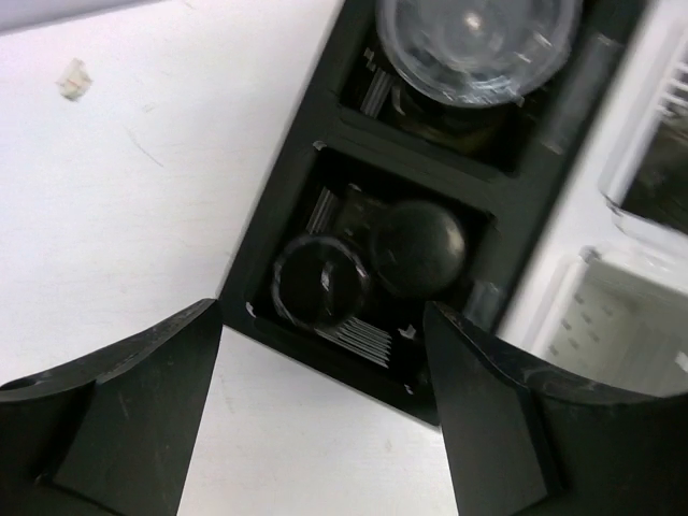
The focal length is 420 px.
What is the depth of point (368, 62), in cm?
17.3
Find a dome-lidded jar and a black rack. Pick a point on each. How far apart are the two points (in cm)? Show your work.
Dome-lidded jar: pixel (417, 247), depth ≈ 16.5 cm
Black rack: pixel (282, 215), depth ≈ 17.5 cm
Gap across the image ≈ 5.6 cm
Depth gap = 17.5 − 16.5 = 1.0 cm
Straight-line distance = √(gap across the image² + depth gap²) = √(5.6² + 1.0²) = 5.7 cm
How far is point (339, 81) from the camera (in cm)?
16.9
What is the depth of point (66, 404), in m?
0.067
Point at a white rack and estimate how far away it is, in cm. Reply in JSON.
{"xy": [618, 312], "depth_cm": 24.9}
